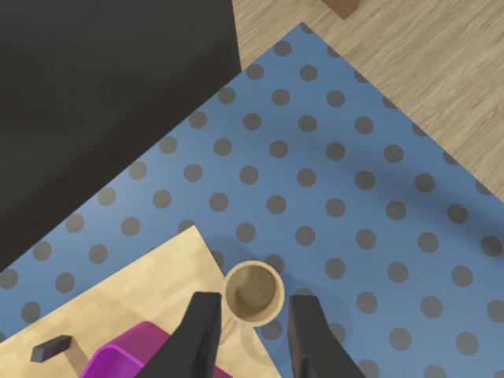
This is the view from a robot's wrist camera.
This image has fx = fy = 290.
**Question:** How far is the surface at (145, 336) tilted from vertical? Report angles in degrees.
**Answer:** 0

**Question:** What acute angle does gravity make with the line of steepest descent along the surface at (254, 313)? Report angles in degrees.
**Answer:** 7

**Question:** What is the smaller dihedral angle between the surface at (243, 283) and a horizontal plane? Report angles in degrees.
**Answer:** 0

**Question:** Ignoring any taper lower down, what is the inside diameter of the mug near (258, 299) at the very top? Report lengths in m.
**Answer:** 0.064

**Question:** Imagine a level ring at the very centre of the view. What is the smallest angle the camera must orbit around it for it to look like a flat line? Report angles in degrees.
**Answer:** 79

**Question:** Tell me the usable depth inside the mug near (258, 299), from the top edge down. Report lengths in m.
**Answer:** 0.053

